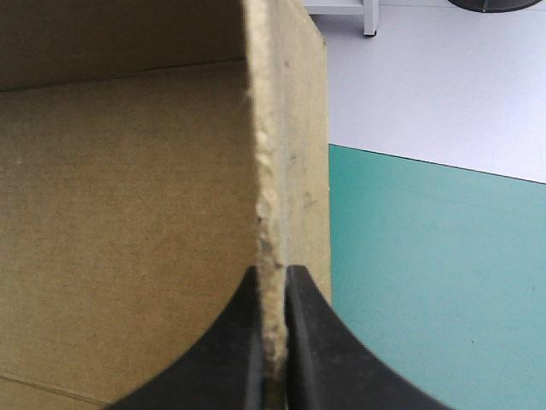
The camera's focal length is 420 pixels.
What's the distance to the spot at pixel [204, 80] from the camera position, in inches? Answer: About 8.9 in.
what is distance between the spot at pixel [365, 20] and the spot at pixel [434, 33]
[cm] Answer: About 36.2 cm.
